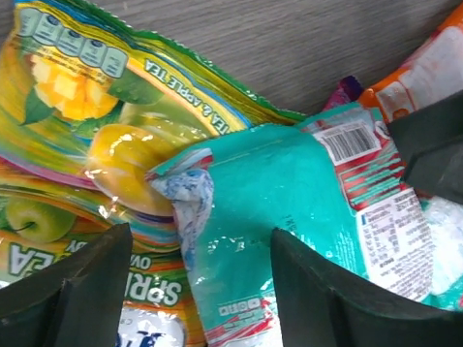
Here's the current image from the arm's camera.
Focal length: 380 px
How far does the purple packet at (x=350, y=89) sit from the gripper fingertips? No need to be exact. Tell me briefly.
About 14 cm.
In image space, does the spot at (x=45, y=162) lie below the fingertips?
No.
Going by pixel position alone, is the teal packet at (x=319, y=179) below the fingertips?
No.
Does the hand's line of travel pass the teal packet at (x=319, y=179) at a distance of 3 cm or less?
No.
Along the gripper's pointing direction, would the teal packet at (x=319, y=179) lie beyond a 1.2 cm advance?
Yes.
